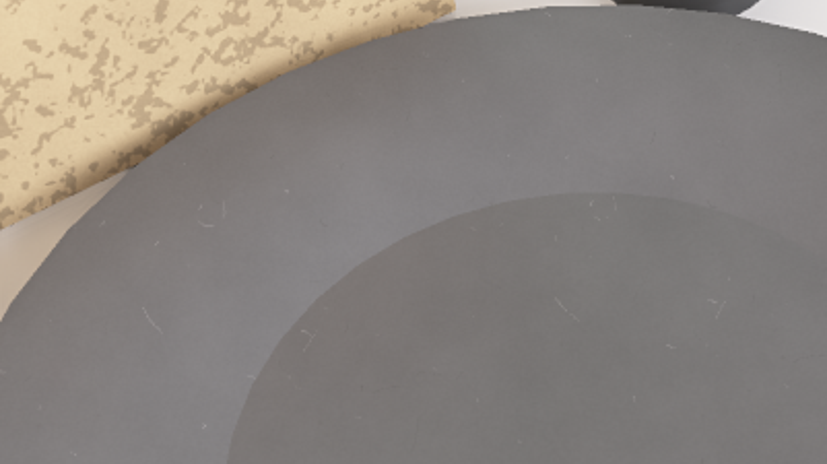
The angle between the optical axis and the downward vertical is 42°.
